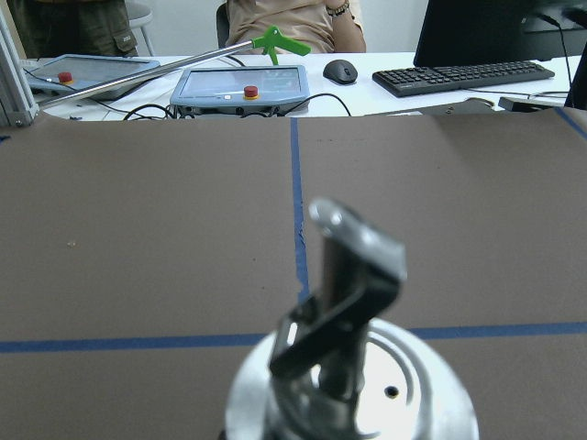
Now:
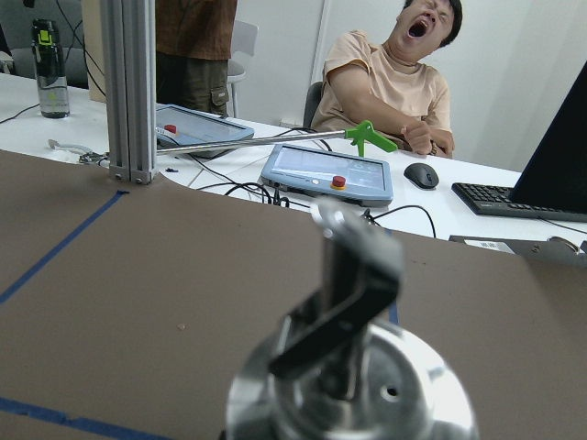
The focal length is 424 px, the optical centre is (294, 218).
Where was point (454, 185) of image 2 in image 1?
[374, 75]
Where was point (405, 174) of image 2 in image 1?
[324, 75]
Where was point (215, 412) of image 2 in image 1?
[110, 308]
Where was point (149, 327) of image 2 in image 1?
[38, 251]
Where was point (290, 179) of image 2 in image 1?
[200, 100]
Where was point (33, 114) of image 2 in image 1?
out of view
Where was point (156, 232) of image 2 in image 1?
[43, 167]
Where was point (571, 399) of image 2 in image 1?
[474, 222]
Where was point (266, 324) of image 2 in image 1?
[165, 224]
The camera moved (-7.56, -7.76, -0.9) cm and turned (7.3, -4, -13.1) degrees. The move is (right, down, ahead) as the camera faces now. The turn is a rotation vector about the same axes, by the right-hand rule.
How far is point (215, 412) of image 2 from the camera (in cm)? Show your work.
In image 1: (110, 308)
Lens distortion: small
With the camera's turn undone = (110, 308) rotated by (-7.3, 4, 13.1) degrees = (118, 321)
Shift in x = 118 - 215 = -97 px
Pixels from centre = 118 - 294 = -176 px
Depth = (focal length * move right - pixels from centre * move ahead) / shift = (424 * (-7.56) - (-176) * (-0.9)) / (-97) = (-3205.44 - 158.4) / (-97) = -3363.84 / (-97) = 34.7 cm
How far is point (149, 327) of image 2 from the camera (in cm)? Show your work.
In image 1: (38, 251)
Lens distortion: small
With the camera's turn undone = (38, 251) rotated by (-7.3, 4, 13.1) degrees = (68, 249)
Shift in x = 68 - 149 = -81 px
Pixels from centre = 68 - 294 = -226 px
Depth = (focal length * move right - pixels from centre * move ahead) / shift = (424 * (-7.56) - (-226) * (-0.9)) / (-81) = (-3205.44 - 203.4) / (-81) = -3408.84 / (-81) = 42.1 cm
